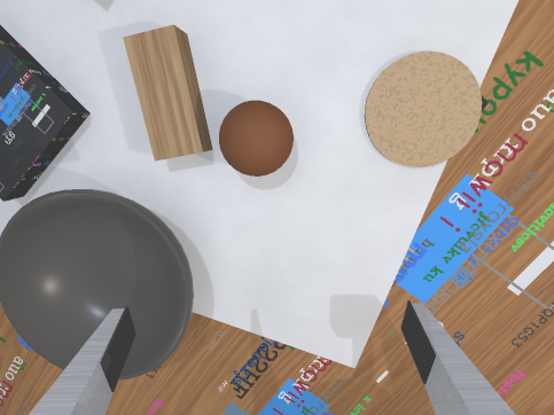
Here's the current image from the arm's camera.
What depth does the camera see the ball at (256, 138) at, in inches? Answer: About 9.4 inches.
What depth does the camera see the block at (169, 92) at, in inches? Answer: About 10.5 inches.
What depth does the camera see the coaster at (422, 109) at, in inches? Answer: About 10.7 inches.
